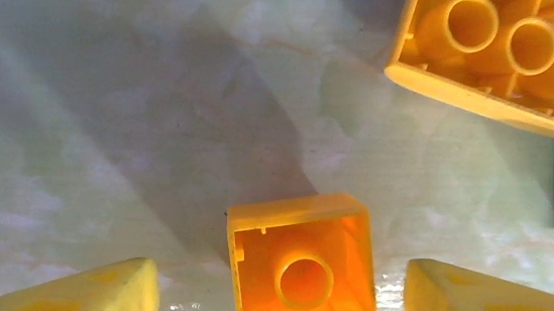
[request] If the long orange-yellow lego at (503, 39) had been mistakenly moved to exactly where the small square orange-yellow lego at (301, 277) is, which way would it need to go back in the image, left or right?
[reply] right
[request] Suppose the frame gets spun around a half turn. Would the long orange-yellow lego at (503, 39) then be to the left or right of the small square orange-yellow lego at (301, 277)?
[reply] left
